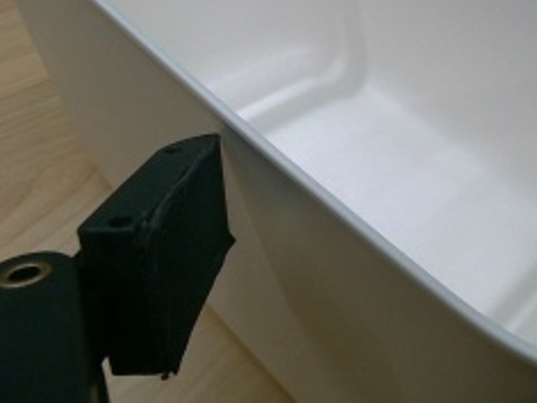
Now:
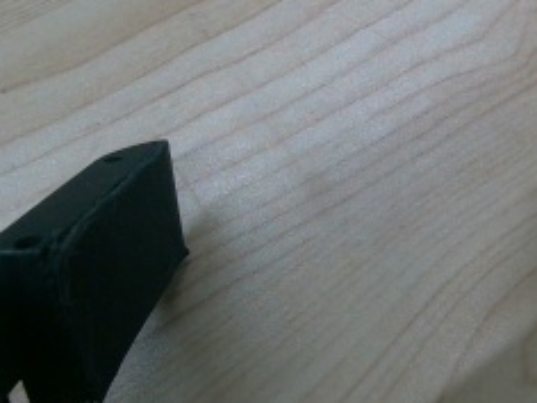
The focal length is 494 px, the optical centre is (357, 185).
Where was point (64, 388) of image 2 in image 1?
on the gripper
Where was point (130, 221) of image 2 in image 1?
on the gripper
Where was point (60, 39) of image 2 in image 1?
out of view
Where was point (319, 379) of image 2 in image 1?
out of view
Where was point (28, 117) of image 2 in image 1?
out of view
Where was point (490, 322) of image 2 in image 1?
out of view
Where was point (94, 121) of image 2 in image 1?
out of view
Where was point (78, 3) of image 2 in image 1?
out of view
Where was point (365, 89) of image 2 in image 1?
out of view
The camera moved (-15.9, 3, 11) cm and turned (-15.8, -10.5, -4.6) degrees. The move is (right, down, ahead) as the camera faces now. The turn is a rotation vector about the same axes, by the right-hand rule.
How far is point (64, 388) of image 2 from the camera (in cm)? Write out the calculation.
Match in image 1: it moves with the camera, so can't triangulate
Depth by eye ~ 6.3 cm
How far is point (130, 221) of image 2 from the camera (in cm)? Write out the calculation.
Match in image 1: it moves with the camera, so can't triangulate
Depth by eye ~ 7.3 cm
